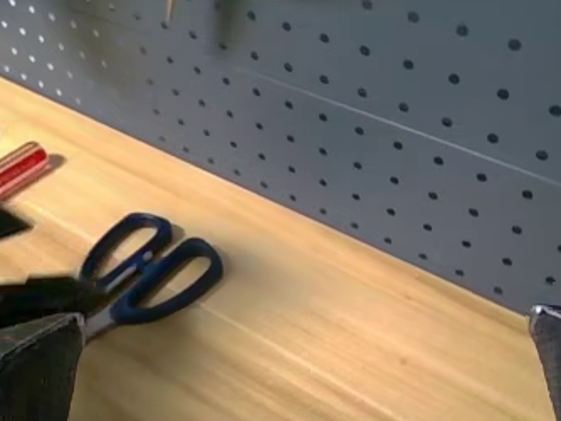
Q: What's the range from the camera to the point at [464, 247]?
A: about 421 millimetres
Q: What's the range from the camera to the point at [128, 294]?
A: about 412 millimetres
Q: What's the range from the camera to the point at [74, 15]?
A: about 523 millimetres
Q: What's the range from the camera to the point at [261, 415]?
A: about 355 millimetres
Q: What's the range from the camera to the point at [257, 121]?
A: about 462 millimetres
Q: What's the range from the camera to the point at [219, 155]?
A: about 500 millimetres
